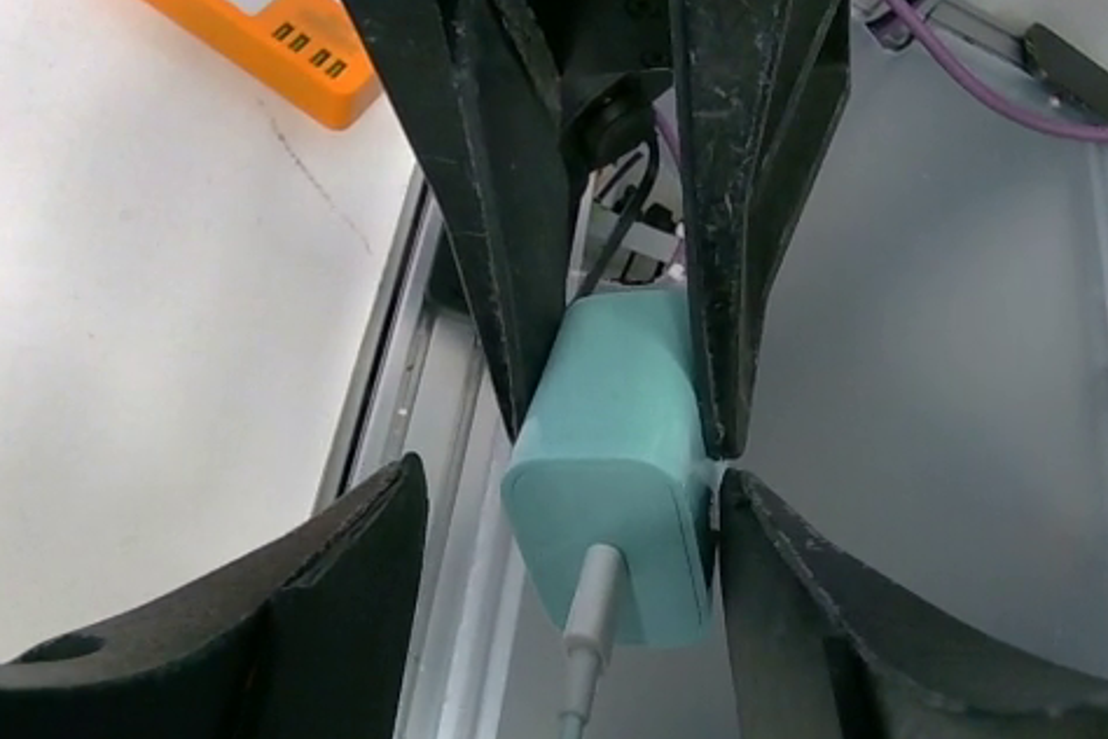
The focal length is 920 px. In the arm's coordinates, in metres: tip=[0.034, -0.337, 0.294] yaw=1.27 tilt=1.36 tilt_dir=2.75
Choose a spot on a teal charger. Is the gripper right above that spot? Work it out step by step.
Teal charger: pixel (608, 466)
Going straight down, the gripper lands at: (572, 486)
Offset right in the image ≈ -0.004 m
Offset up in the image ≈ -0.004 m
Image right, in the arm's axes = (cos(yaw), sin(yaw)) = (cos(1.27), sin(1.27)) = (0.296, 0.955)
Image up, in the arm's axes = (-sin(yaw), cos(yaw)) = (-0.955, 0.296)
Move = offset right × image right + offset up × image up = -0.004 × (0.296, 0.955) + (-0.004) × (-0.955, 0.296) = (0.003, -0.005) m
Goal = tip + move = (0.034, -0.337) + (0.003, -0.005) = (0.037, -0.342) m
Distance to move = √(0.003² + (-0.005)²) = 0.006 m
Lined up (within 0.02 m)? 0.006 < 0.02, so yes
